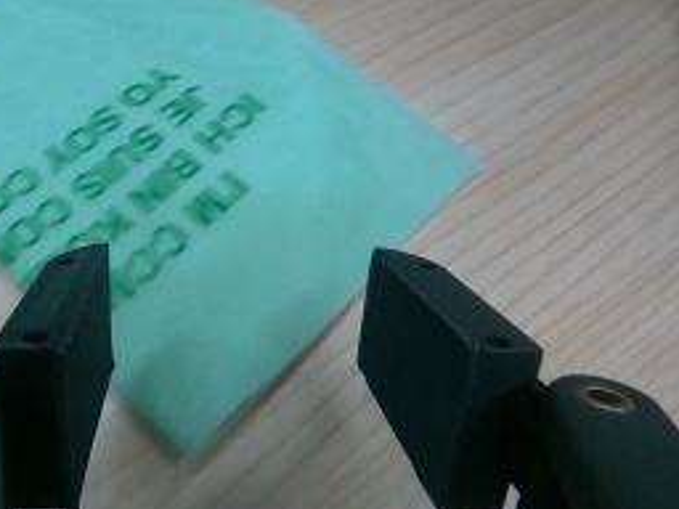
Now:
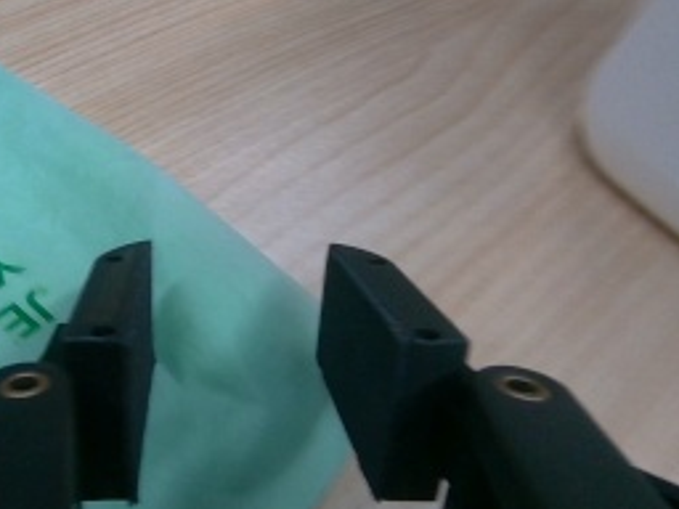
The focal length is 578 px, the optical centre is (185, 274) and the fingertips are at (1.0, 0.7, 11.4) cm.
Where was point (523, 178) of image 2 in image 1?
[636, 54]
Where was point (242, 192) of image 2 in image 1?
[387, 62]
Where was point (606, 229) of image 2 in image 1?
out of view
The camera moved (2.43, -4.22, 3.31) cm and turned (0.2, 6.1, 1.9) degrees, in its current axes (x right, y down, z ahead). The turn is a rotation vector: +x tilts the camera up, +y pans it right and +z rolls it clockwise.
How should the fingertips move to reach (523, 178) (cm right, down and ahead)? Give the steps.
In image 1: (636, 54)
Lens distortion: small
Corrected for the turn = (636, 54) rotated by (-0.2, -6.1, -1.9) degrees = (537, 59)
Shift in y = 59 - 178 = -119 px
Pixels from centre = 59 - 274 = -215 px
Depth = (focal length * move down - pixels from centre * move ahead) / shift = (578 * (-4.22) - (-215) * 3.31) / (-119) = (-2439.16 - (-711.65)) / (-119) = -1727.51 / (-119) = 14.5 cm
Right of the camera = (x - centre x) * depth / focal length = (523 - 185) * 14.5 / 578 = 8.5 cm
Down from the camera = (y - centre y) * depth / focal length = (178 - 274) * 14.5 / 578 = -2.4 cm
Offset = (right, down, depth) - fingertips = (8.5, -2.4, 14.5) - (1.0, 0.7, 11.4) = (7.5, -3.1, 3.1) cm
Between the fingers? no
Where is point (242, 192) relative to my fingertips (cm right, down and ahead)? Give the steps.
In image 1: (387, 62)
Lens distortion: small
Corrected for the turn = (387, 62) rotated by (-0.2, -6.1, -1.9) degrees = (313, 65)
Shift in y = 65 - 192 = -127 px
Pixels from centre = 65 - 274 = -209 px
Depth = (focal length * move down - pixels from centre * move ahead) / shift = (578 * (-4.22) - (-209) * 3.31) / (-127) = (-2439.16 - (-691.79)) / (-127) = -1747.37 / (-127) = 13.8 cm
Right of the camera = (x - centre x) * depth / focal length = (242 - 185) * 13.8 / 578 = 1.4 cm
Down from the camera = (y - centre y) * depth / focal length = (192 - 274) * 13.8 / 578 = -2.0 cm
Offset = (right, down, depth) - fingertips = (1.4, -2.0, 13.8) - (1.0, 0.7, 11.4) = (0.4, -2.7, 2.4) cm
Between the fingers? no
